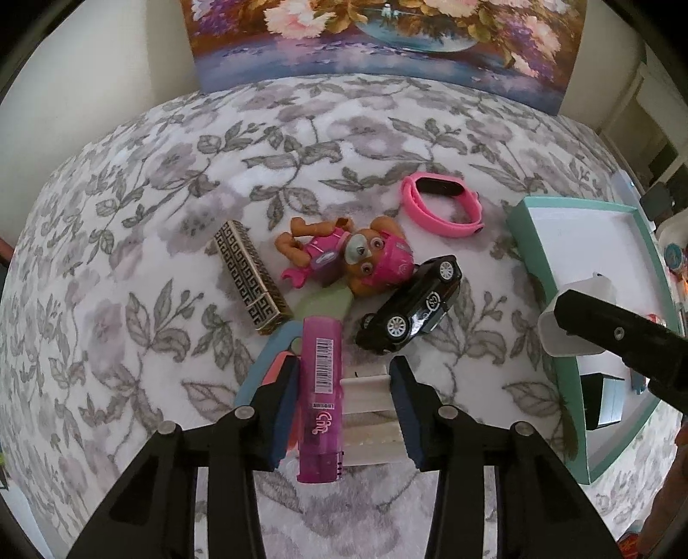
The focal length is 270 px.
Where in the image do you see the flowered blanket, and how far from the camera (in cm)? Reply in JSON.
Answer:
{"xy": [181, 241], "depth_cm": 17.9}

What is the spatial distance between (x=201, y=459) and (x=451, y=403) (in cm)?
13.7

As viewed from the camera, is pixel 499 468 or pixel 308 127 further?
pixel 308 127

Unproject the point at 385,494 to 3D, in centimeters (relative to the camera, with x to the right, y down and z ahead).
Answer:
(2.6, 11.9, 12.4)

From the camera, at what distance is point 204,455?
0.063 m

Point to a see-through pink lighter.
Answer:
(321,400)

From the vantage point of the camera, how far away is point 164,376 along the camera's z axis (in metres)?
0.145

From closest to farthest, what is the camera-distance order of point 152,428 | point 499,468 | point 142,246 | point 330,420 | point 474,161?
point 499,468 → point 330,420 → point 152,428 → point 142,246 → point 474,161

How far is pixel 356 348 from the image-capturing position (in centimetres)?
15.4

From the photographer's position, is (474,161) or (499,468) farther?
(474,161)

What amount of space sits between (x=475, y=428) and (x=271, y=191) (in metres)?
0.201

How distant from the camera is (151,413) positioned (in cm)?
13.6

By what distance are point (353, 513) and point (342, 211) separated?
0.663 feet

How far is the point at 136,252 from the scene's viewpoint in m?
0.177

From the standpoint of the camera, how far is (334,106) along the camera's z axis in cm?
23.4

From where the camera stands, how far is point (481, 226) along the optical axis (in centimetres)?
17.1

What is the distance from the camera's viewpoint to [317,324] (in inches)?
5.09

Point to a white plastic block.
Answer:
[370, 413]

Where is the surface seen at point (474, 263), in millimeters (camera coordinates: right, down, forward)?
(94, -23, 173)

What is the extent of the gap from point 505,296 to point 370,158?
155 millimetres
